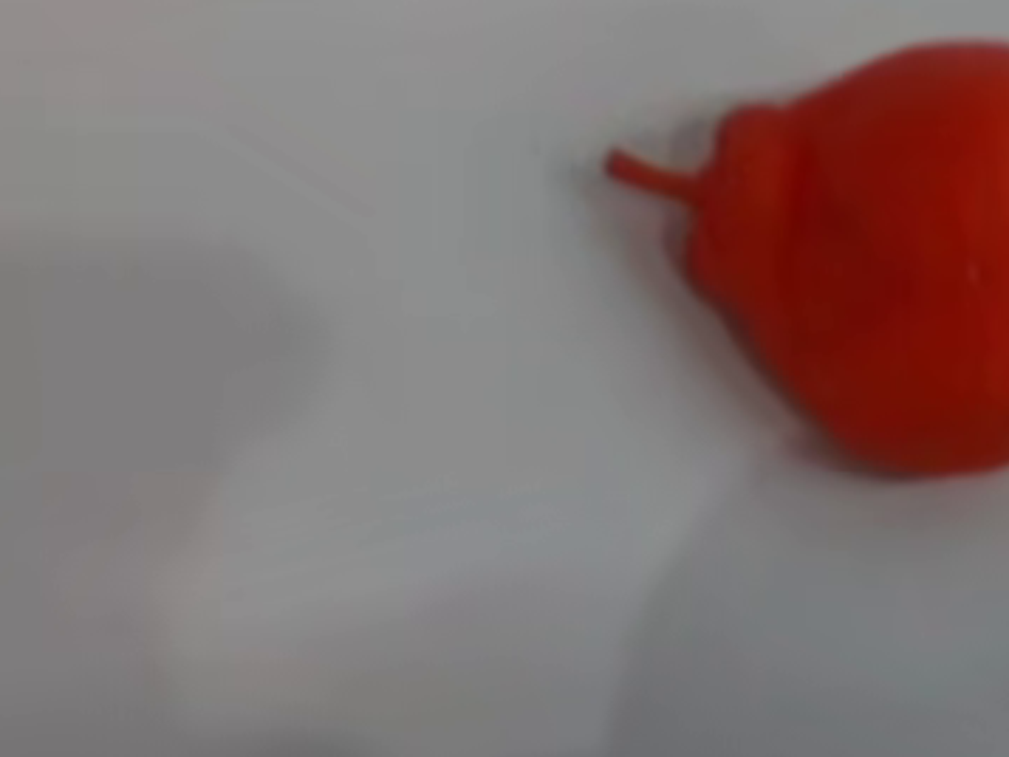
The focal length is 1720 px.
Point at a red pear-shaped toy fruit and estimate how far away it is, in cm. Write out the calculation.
Pixel: (922, 249)
Opposite edges: (842, 77), (981, 471)
Span in the image = √((981 - 842)² + (471 - 77)²) = 418 px
Real span ≈ 7.9 cm
Depth = focal length × real span / span in the image = 1720 × 7.9 / 418 = 32.5 cm
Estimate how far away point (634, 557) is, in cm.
30.7
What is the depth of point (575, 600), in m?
0.299
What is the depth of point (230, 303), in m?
0.298
